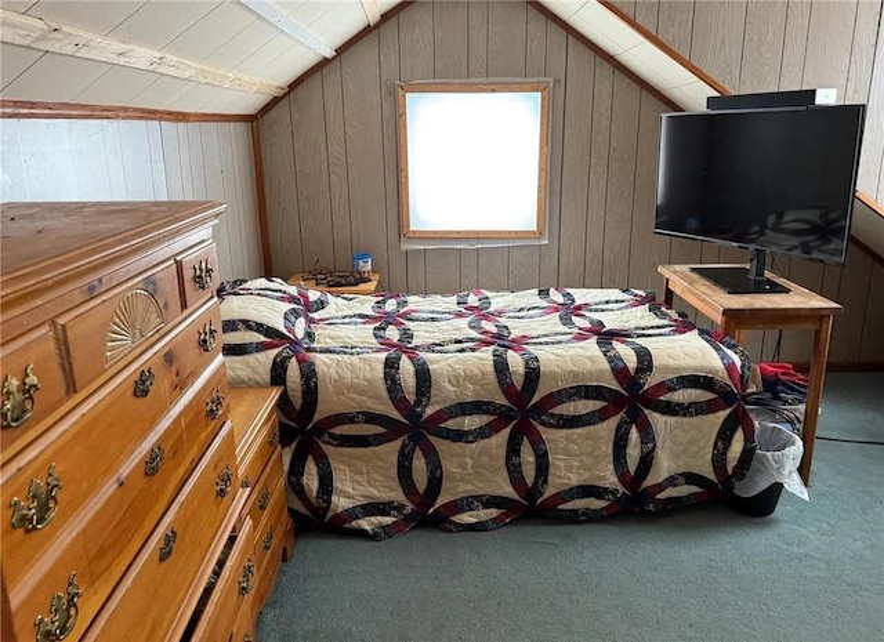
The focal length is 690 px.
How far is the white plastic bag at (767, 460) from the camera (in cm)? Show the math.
Endpoints: (758, 420), (757, 494)
True size ≈ 25.8 cm
Apparent size = √((758 - 757)² + (494 - 420)²) = 74 px
Distance from the camera = focal length × true size / apparent size = 690 × 25.8 / 74 = 240.6 cm
